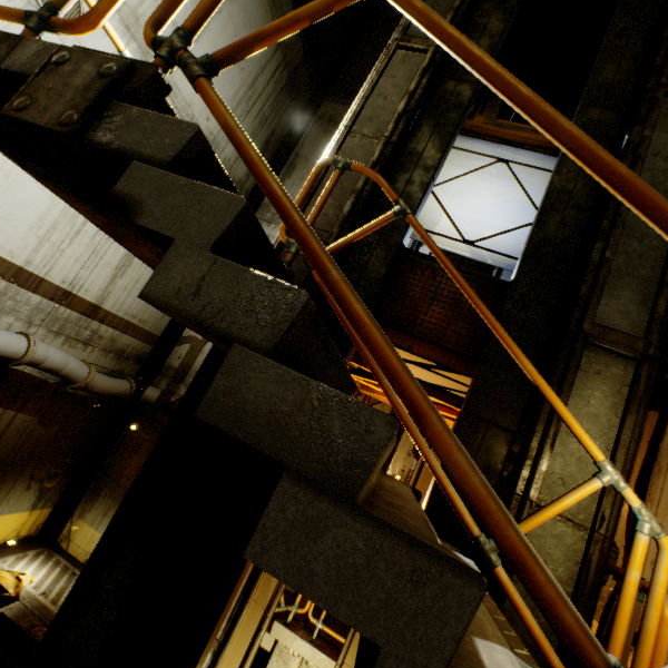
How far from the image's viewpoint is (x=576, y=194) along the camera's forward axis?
390 centimetres

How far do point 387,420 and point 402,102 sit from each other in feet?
14.6

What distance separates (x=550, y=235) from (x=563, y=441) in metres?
2.18

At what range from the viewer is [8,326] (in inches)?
287

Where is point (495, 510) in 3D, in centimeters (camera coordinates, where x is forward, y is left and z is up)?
(96, -44, -48)

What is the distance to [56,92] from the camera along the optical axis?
157 cm

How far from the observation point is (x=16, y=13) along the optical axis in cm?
216

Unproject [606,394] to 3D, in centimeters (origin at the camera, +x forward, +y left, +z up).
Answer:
(295, -228, -51)

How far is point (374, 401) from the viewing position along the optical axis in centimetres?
931

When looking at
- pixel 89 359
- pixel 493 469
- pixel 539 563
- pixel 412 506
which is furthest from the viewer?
pixel 89 359

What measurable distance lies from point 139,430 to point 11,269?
5477mm

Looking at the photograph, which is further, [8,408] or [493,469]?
[8,408]

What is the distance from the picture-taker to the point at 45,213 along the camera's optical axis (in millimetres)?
7104

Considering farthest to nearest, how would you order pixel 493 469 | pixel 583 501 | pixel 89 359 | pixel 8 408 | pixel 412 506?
1. pixel 89 359
2. pixel 8 408
3. pixel 493 469
4. pixel 583 501
5. pixel 412 506

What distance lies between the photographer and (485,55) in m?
1.49

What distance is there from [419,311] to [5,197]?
7.56m

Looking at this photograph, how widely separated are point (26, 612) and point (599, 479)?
10.7 meters

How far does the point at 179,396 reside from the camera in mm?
9975

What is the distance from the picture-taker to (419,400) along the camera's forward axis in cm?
108

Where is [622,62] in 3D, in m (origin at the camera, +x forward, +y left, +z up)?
(4.36, -3.56, 3.34)

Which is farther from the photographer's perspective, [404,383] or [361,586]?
[404,383]

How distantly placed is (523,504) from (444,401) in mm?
1422
